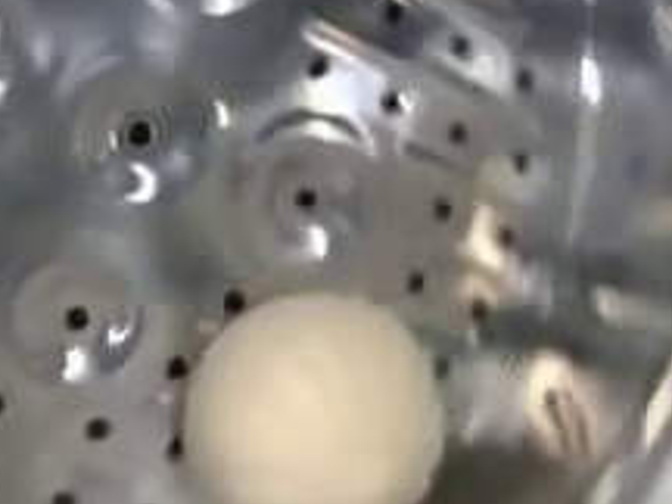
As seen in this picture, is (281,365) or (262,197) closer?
(281,365)

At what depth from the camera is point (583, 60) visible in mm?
317

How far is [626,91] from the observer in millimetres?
304

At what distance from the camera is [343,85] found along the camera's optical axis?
29.3cm

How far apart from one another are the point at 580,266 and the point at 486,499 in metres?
0.076

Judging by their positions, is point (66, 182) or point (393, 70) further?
point (393, 70)

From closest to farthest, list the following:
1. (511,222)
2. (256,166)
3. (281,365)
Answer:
(281,365), (256,166), (511,222)

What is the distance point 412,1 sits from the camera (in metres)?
0.298

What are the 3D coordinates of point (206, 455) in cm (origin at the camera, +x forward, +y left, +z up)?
(26.7, 3.4, -5.4)

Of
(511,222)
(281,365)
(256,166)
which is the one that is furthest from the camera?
(511,222)

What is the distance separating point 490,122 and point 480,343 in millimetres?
68

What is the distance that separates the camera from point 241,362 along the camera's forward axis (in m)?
0.264

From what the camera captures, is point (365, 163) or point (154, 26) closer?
point (154, 26)

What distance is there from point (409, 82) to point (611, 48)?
61mm

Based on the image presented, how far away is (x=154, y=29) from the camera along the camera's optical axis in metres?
0.269

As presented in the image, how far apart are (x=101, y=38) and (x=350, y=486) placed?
130 mm

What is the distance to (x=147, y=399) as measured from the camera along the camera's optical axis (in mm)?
287

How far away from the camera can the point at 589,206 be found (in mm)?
314

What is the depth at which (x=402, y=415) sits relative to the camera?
269 mm

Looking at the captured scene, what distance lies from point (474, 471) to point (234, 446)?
85mm

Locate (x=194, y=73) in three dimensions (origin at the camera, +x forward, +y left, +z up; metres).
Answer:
(0.275, 0.037, 0.046)

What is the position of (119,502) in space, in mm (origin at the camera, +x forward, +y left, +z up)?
(290, 62, -72)

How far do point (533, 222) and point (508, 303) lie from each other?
26 mm
